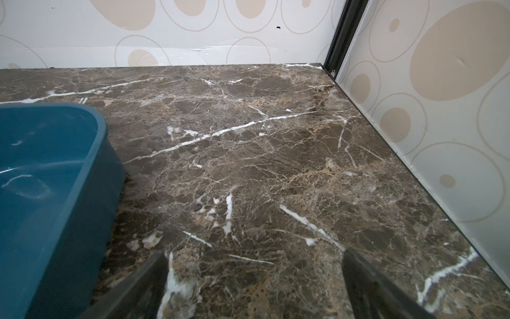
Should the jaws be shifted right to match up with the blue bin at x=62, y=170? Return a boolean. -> false
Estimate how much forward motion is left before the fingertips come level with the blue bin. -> roughly 10.1 centimetres
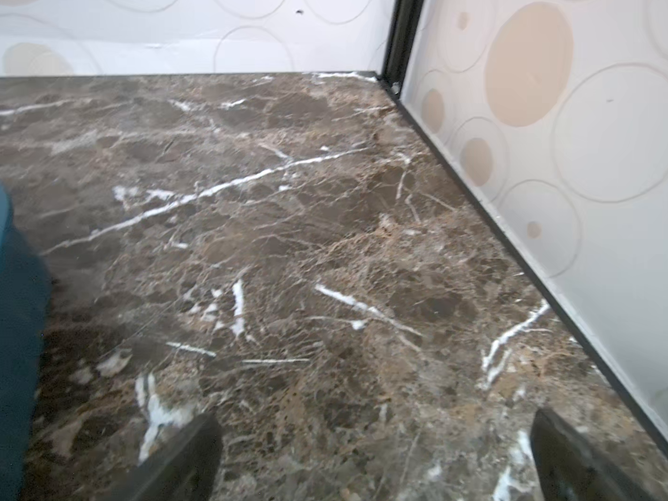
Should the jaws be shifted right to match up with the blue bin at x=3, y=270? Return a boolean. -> false
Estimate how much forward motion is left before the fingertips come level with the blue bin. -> roughly 6.6 centimetres
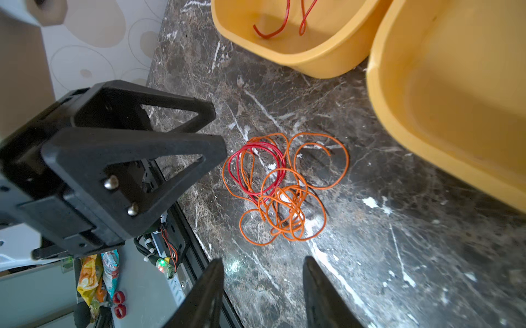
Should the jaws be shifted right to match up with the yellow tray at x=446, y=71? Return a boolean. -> true
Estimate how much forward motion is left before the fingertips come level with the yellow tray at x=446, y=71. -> roughly 7.2 centimetres
